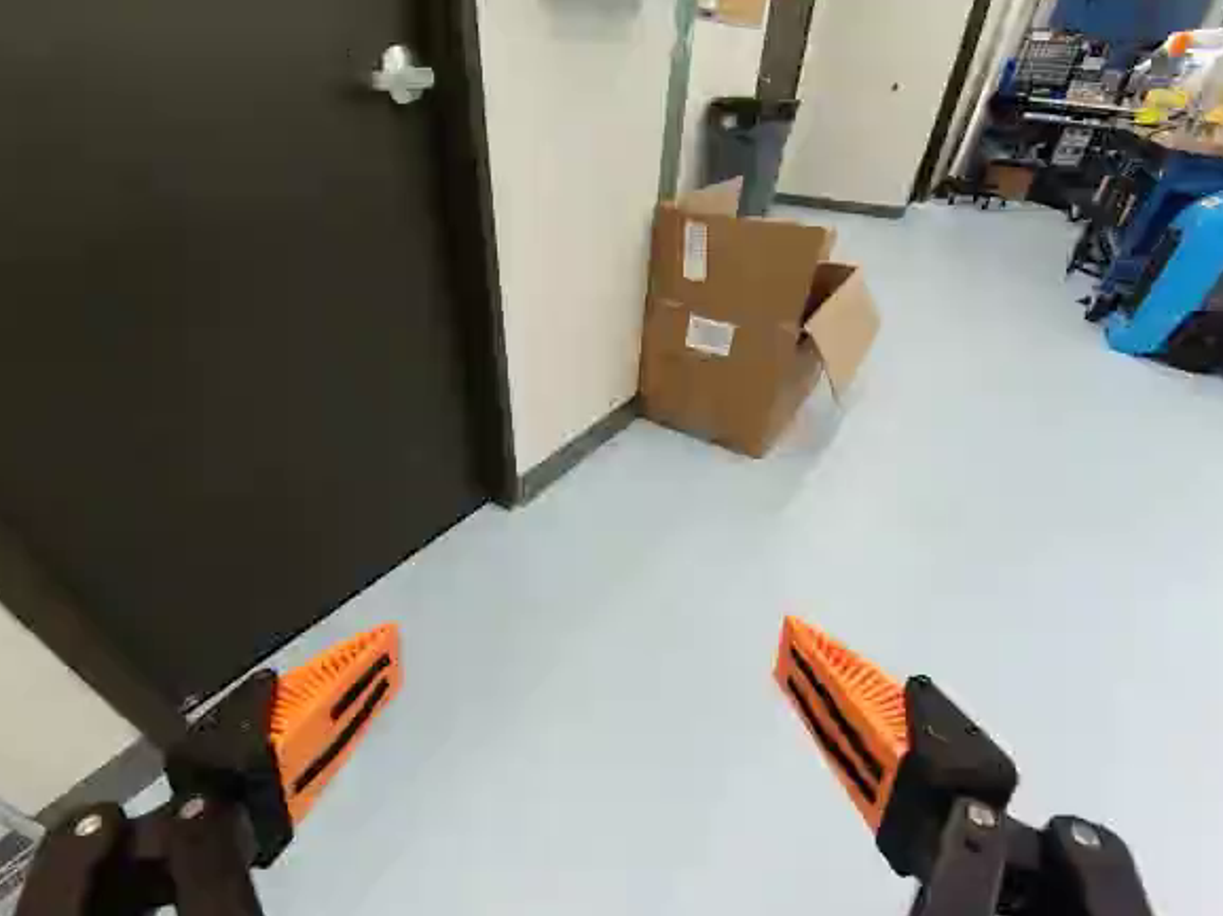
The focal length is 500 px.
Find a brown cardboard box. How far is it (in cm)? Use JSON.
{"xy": [754, 316], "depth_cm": 144.7}
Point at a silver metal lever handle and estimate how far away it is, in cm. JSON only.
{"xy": [400, 79], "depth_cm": 81.5}
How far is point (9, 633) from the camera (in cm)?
70.9
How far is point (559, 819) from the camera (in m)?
0.883
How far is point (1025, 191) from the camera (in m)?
5.449
